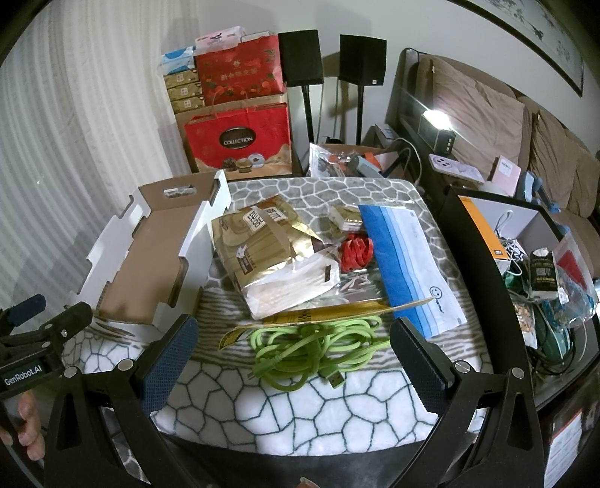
Input: Which one is more in the foreground, the spot at pixel (432, 120) or the spot at pixel (212, 362)?
Output: spot at pixel (212, 362)
Input: In this picture, how far from the camera is the spot at pixel (108, 188), in cm? A rough figure will do. Leave out the unit.
Output: 40
Input: Tell me the distance from the camera to the spot at pixel (357, 172). Report lengths in cm. A rough figure will do. Leave out the unit.
Output: 70
Input: Which is further into the scene, the spot at pixel (336, 194) or the spot at pixel (302, 373)?
Output: spot at pixel (336, 194)
Input: What's the camera depth reading for the spot at pixel (268, 403), in cm? A rough figure will do. Leave out the unit.
Output: 18
